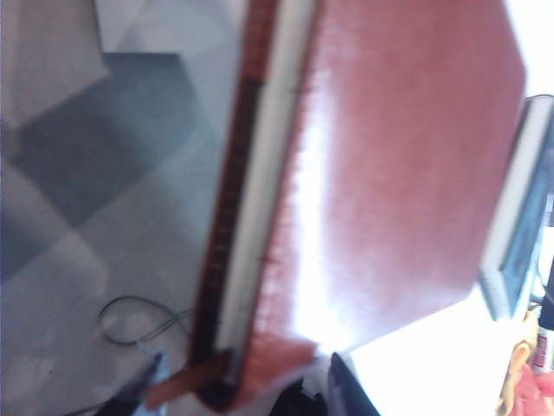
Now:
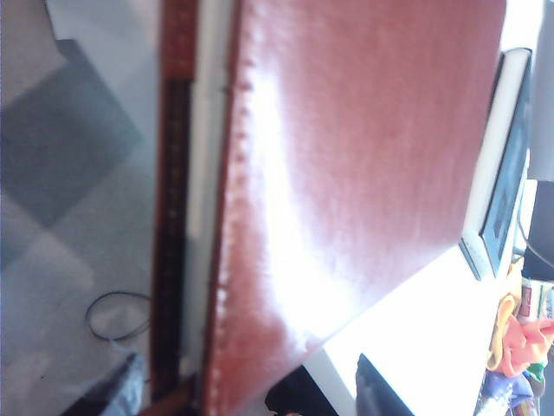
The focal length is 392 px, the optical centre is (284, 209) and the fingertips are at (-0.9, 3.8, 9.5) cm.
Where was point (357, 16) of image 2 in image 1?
[403, 53]
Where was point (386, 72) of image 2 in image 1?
[423, 109]
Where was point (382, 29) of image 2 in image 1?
[422, 70]
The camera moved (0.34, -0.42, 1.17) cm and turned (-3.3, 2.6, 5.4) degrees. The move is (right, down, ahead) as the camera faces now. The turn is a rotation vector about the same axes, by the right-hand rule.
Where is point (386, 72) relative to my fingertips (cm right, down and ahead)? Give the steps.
Same point in image 1: (423, 109)
Lens distortion: small
Corrected for the turn = (423, 109) rotated by (3.3, -2.6, -5.4) degrees = (394, 74)
Parallax in x = 394 - 386 = 8 px, too small to triangulate
Estimated depth: about 10.1 cm
Right of the camera = (x - centre x) * depth / focal length = (386 - 284) * 10.1 / 392 = 2.6 cm
Down from the camera = (y - centre y) * depth / focal length = (72 - 209) * 10.1 / 392 = -3.5 cm
From the fingertips = (right, down, depth) - fingertips = (2.6, -3.5, 10.1) - (-0.9, 3.8, 9.5) = (3.5, -7.3, 0.6) cm
Would closing now pinch that exact spot? no
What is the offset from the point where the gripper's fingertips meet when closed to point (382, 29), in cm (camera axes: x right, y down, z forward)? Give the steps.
Same point in image 1: (422, 70)
Lens distortion: small
Corrected for the turn = (422, 70) rotated by (3.3, -2.6, -5.4) degrees = (390, 34)
Parallax in x = 390 - 382 = 8 px, too small to triangulate
Estimated depth: about 9.4 cm
Right of the camera = (x - centre x) * depth / focal length = (382 - 284) * 9.4 / 392 = 2.4 cm
Down from the camera = (y - centre y) * depth / focal length = (29 - 209) * 9.4 / 392 = -4.3 cm
From the fingertips = (right, down, depth) - fingertips = (2.4, -4.3, 9.4) - (-0.9, 3.8, 9.5) = (3.3, -8.1, -0.1) cm
Would closing now pinch that exact spot? no
